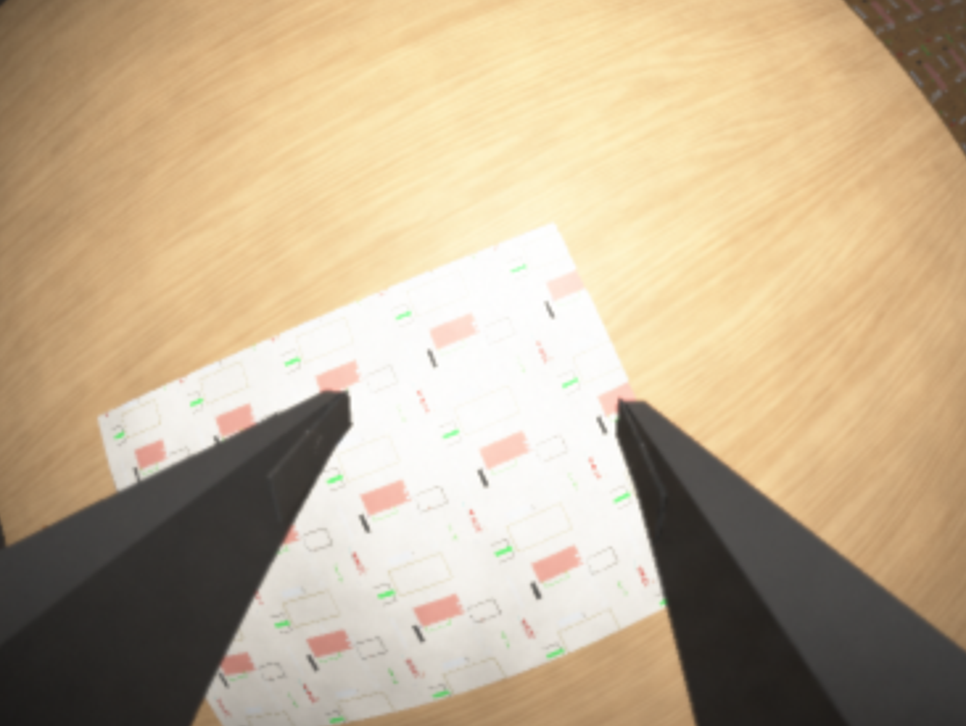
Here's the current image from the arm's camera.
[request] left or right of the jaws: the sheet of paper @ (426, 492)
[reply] left
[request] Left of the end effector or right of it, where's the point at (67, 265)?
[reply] left
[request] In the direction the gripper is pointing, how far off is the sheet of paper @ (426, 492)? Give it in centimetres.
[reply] 9.2 centimetres
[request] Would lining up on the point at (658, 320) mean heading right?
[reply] yes
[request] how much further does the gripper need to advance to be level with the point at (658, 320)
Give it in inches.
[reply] 5.4 inches
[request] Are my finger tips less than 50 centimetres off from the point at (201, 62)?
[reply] yes
